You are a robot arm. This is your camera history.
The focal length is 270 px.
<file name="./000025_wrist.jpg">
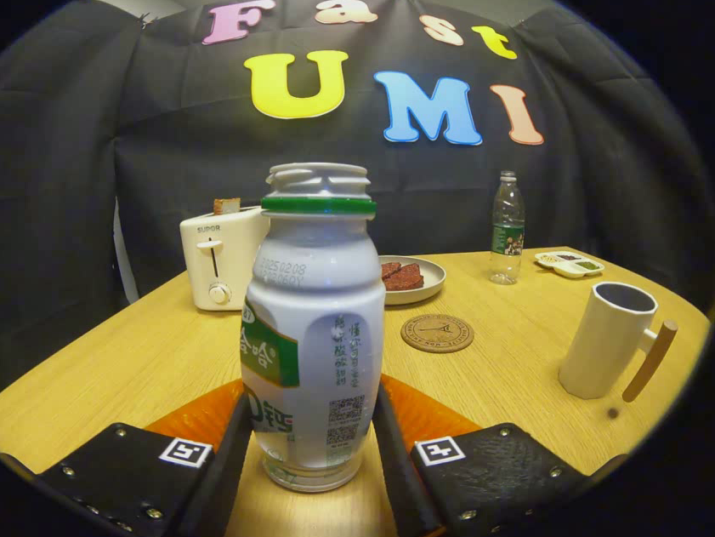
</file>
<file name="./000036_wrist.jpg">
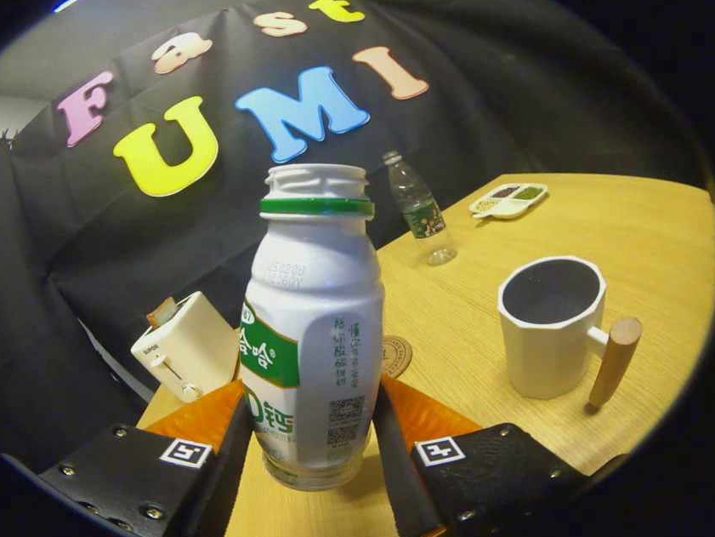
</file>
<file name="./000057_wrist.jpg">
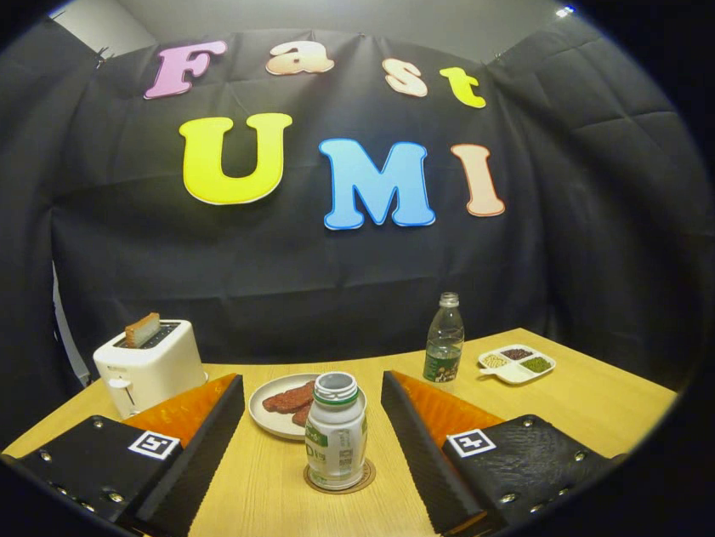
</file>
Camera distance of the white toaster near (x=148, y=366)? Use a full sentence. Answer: From the lens, the white toaster near (x=148, y=366) is about 0.239 m away.
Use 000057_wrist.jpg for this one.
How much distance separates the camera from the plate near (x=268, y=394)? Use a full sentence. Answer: From the lens, the plate near (x=268, y=394) is about 0.415 m away.
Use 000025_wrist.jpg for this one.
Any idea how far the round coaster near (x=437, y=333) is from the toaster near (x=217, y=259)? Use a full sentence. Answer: The actual distance between the round coaster near (x=437, y=333) and the toaster near (x=217, y=259) is close to 0.290 m.
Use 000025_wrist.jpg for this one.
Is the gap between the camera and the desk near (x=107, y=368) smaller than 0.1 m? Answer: no
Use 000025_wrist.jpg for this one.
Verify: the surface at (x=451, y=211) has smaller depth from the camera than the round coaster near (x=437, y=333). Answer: no
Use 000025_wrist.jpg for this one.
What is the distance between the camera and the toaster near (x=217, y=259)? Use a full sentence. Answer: From the look of it, the toaster near (x=217, y=259) is 0.317 m from the camera.
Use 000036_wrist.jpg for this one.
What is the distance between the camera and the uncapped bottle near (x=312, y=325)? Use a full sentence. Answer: The estimated depth of the uncapped bottle near (x=312, y=325) from the camera is 0.079 m.
